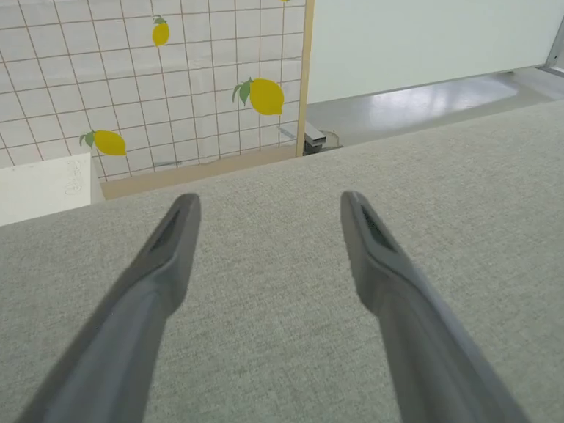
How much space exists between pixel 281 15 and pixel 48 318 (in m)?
0.681

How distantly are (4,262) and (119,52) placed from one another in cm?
52.2

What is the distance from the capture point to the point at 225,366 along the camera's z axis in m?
0.144

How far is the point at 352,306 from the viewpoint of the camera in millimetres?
168

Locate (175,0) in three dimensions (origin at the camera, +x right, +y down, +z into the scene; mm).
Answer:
(-183, -366, 575)

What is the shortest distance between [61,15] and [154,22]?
14.7 cm

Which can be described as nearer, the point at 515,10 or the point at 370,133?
the point at 370,133

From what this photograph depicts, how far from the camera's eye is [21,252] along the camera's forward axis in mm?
195

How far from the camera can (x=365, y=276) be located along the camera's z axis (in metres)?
0.088

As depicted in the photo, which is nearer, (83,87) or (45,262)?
(45,262)

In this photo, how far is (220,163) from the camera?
2.690ft

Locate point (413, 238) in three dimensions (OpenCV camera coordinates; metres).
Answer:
(0.072, 0.014, 0.206)

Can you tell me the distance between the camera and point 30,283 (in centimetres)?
17.6

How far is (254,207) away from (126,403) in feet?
0.563

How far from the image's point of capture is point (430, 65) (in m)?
1.172

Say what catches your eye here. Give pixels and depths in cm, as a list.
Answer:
- gridded wall sheet (7, 73): 53.3 cm

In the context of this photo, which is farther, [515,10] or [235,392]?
[515,10]

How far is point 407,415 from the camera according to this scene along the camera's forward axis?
0.223ft
